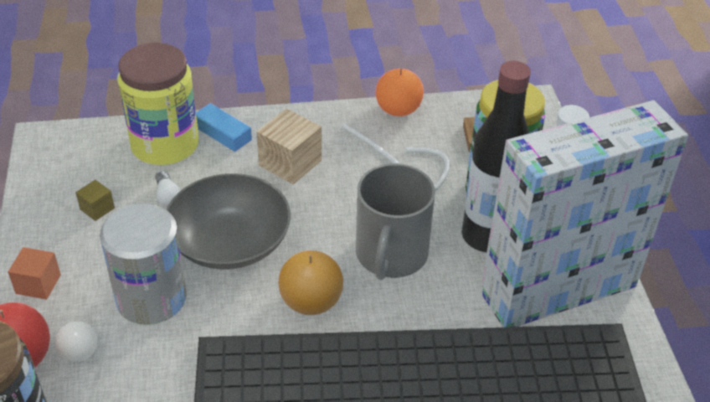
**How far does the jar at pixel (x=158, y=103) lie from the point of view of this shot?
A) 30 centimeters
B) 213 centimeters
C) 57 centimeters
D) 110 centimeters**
D) 110 centimeters

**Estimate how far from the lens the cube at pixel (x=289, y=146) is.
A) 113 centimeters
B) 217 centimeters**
A) 113 centimeters

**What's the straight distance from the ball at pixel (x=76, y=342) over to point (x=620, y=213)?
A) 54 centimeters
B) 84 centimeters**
A) 54 centimeters

